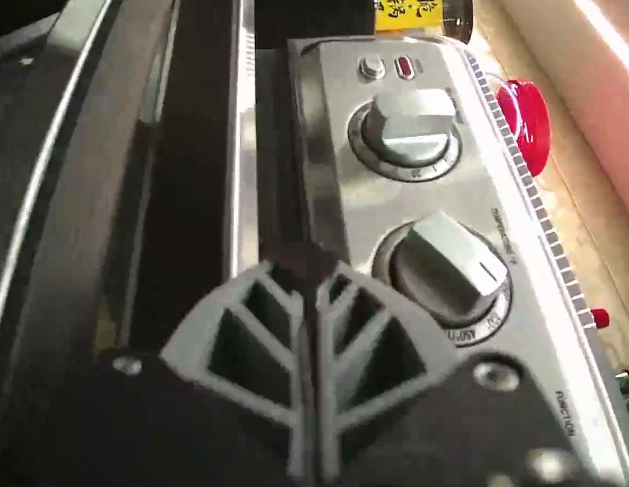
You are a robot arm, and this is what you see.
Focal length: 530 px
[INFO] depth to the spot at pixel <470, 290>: 172 millimetres
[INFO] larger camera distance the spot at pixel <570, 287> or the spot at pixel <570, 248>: The spot at pixel <570, 248>
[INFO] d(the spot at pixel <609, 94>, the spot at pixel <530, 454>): 675 millimetres
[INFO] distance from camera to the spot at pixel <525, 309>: 189 millimetres
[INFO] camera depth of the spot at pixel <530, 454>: 67 millimetres
